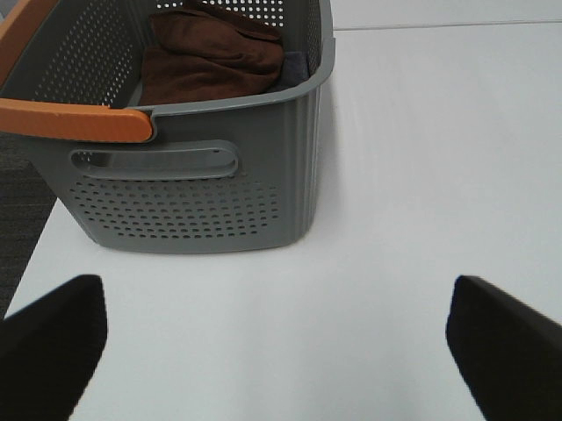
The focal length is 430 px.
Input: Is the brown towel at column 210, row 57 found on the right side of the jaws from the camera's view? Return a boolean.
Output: false
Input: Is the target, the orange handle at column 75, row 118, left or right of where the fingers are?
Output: The answer is left.
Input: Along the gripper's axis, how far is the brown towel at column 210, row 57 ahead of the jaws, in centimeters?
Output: About 44.1 centimeters along the axis.
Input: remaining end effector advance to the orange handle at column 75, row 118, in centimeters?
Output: Roughly 15.9 centimeters.
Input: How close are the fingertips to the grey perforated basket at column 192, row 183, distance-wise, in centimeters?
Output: The gap is 21.3 centimeters.
